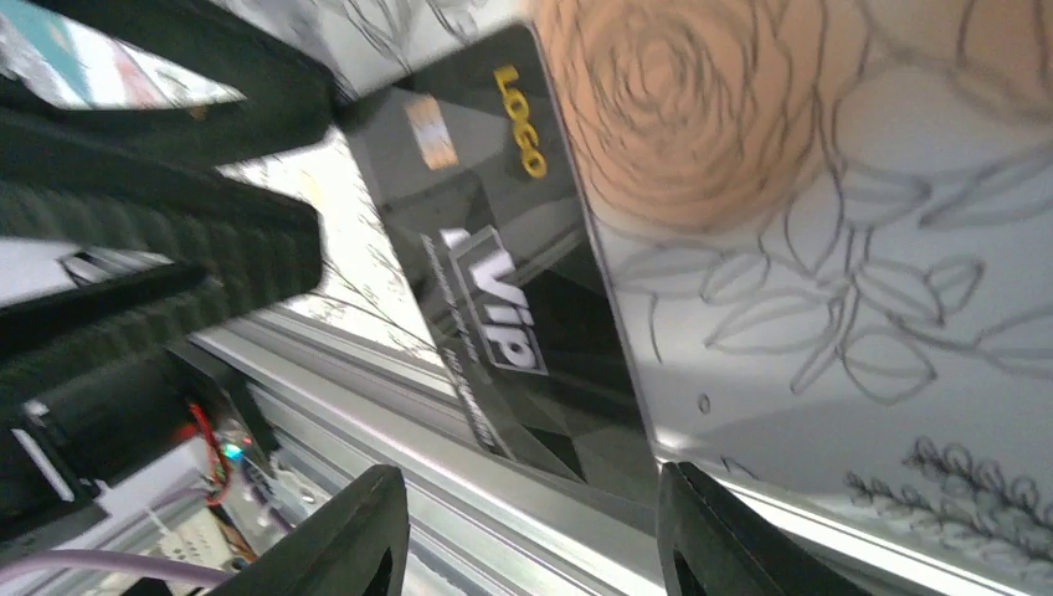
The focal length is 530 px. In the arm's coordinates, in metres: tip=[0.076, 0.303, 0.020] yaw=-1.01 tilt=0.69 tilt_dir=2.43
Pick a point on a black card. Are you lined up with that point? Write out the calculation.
Black card: at (458, 145)
Going straight down, the gripper lands at: (586, 441)
Offset right in the image ≈ -0.028 m
Offset up in the image ≈ 0.053 m
Image right, in the arm's axes = (cos(yaw), sin(yaw)) = (cos(-1.01), sin(-1.01)) = (0.532, -0.847)
Image up, in the arm's axes = (-sin(yaw), cos(yaw)) = (0.847, 0.532)
Move = offset right × image right + offset up × image up = -0.028 × (0.532, -0.847) + 0.053 × (0.847, 0.532) = (0.030, 0.052) m
New position = tip + move = (0.076, 0.303) + (0.030, 0.052) = (0.106, 0.355) m
Distance to move = √(0.030² + 0.052²) = 0.060 m
Lined up (within 0.02 m)? 0.060 ≥ 0.02, so no
